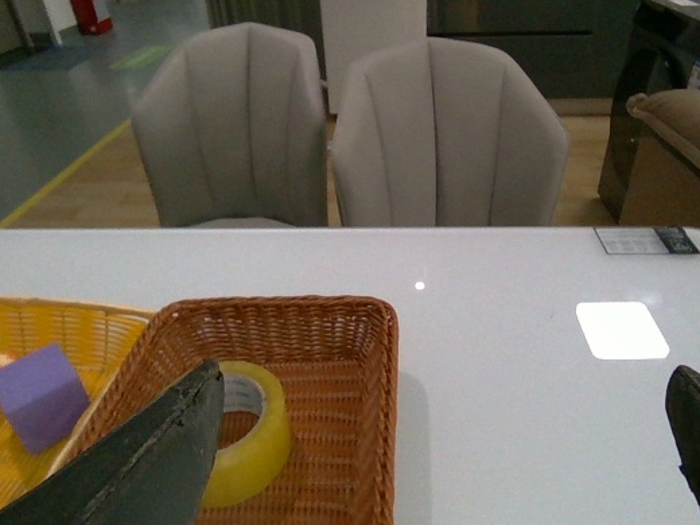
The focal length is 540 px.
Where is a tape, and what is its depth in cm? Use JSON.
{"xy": [253, 461], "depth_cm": 41.1}
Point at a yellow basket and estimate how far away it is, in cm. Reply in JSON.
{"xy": [97, 334], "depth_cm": 55.5}
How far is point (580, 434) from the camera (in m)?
0.506
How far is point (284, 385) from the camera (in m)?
0.523
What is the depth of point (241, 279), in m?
0.716
